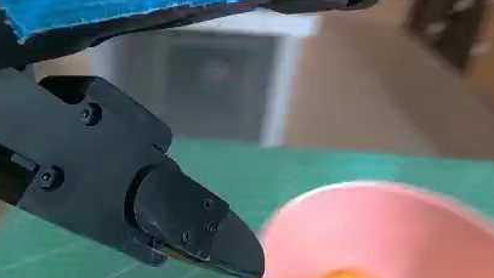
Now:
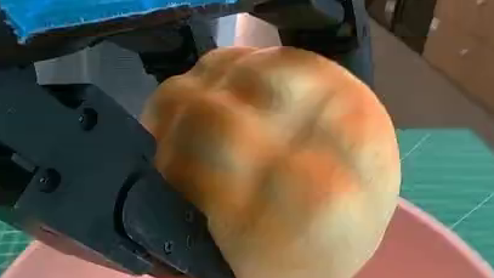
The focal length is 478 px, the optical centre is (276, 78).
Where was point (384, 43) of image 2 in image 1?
[426, 63]
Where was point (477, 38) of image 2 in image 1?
out of view
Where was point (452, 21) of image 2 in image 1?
out of view
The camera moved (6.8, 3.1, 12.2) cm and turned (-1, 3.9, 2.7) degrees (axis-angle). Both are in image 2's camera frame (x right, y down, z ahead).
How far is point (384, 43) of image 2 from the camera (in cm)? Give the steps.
Same point in image 1: (426, 63)
Lens distortion: small
Without the rotation = (426, 63) rotated by (1, -3.9, -2.7) degrees = (390, 49)
Disparity in x = 390 - 384 = 6 px, too small to triangulate
Depth by eye ≈ 267.6 cm
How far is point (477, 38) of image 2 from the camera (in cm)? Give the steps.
Same point in image 1: out of view, so can't triangulate
Depth by eye ≈ 206.8 cm
